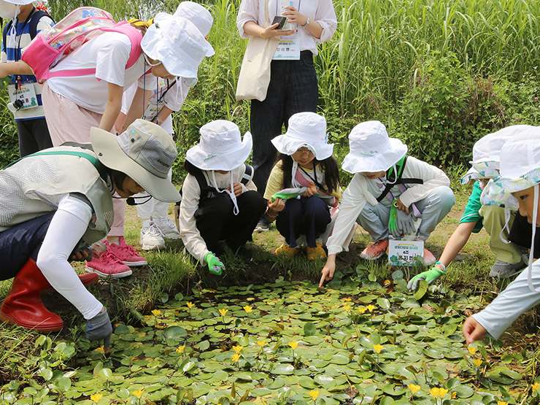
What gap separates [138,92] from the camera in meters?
3.25

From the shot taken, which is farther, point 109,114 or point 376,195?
point 376,195

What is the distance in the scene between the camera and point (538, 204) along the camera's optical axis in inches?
71.7

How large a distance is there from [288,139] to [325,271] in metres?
0.78

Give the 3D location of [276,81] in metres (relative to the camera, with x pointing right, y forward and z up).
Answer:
(0.04, 3.77, 0.83)

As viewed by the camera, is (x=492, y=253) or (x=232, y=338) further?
(x=492, y=253)

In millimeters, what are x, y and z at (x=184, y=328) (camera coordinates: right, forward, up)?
(-398, 2575, -591)

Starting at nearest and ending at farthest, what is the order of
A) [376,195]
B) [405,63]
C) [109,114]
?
[109,114]
[376,195]
[405,63]

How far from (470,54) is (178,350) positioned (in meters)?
4.83

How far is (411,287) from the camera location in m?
2.81

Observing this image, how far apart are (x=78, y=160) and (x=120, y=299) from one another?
0.76m

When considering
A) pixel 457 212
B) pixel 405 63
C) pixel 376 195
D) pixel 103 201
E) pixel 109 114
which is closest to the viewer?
pixel 103 201

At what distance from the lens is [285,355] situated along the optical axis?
2.27 metres

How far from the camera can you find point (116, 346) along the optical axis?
2.39 m

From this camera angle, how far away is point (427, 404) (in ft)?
6.13

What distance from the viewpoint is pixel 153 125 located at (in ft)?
7.84

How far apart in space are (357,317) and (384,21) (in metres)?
4.18

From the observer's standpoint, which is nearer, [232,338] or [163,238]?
[232,338]

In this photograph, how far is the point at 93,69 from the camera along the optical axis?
2917mm

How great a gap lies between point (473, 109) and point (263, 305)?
3.34 m

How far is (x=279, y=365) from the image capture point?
7.13 feet

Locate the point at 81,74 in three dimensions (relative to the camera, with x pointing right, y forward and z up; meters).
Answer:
(-1.00, 2.92, 0.68)

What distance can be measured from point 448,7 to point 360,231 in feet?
10.3
